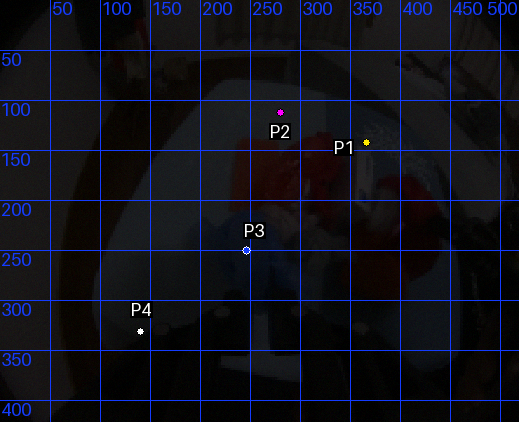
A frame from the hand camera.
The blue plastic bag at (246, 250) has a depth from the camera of 11.8 centimetres.
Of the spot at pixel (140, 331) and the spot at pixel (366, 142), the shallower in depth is the spot at pixel (140, 331).
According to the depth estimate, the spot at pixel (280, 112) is 35.5 centimetres from the camera.
